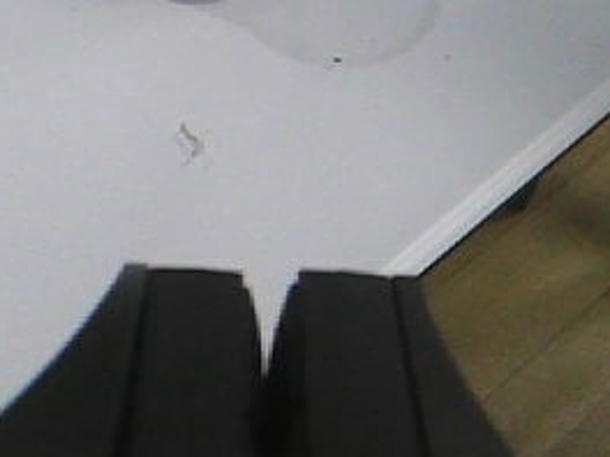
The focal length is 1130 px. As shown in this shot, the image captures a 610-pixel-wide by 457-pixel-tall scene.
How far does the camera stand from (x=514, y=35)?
1.623ft

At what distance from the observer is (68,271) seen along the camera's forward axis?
1.385 feet

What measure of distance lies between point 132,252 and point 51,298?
0.034 meters

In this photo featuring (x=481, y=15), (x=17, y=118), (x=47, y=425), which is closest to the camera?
(x=47, y=425)

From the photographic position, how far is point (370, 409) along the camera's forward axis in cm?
9.2

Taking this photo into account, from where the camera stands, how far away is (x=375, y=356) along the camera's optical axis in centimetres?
10.1

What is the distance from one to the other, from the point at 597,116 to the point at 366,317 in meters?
0.389

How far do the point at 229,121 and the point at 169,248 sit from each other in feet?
0.211

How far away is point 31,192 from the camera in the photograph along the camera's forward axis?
1.442 ft

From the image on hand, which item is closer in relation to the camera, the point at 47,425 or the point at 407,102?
the point at 47,425

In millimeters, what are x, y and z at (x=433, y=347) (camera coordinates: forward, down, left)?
(104, 10, -11)

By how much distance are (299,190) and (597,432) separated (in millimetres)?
872

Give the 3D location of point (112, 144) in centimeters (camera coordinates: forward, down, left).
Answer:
(45.4, -3.4, 7.8)

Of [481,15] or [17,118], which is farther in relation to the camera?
[481,15]

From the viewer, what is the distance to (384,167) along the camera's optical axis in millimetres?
453

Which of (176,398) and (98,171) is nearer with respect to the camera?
(176,398)

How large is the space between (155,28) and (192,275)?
386 millimetres

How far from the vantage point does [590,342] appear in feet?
4.223

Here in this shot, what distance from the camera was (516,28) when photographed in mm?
496

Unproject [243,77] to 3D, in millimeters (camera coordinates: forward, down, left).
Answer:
(476, -64, 26)

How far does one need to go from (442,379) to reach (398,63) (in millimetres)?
395

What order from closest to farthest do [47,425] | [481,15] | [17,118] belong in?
[47,425], [17,118], [481,15]

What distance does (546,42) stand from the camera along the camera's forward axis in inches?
19.41
